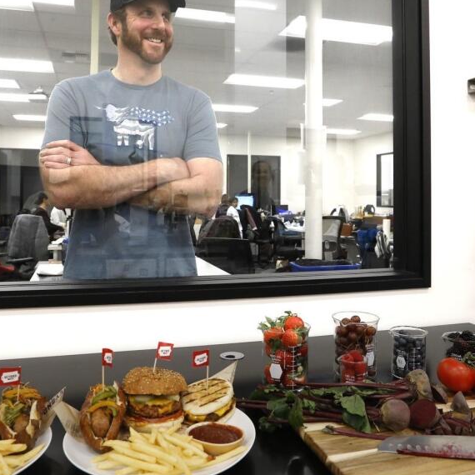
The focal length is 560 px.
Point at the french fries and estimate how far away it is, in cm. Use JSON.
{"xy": [158, 457], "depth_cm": 71.4}
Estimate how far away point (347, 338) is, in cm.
107.6
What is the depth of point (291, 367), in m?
1.022
